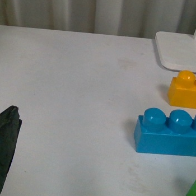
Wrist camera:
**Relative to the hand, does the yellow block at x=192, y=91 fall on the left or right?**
right

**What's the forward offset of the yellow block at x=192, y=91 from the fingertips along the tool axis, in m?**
0.212 meters

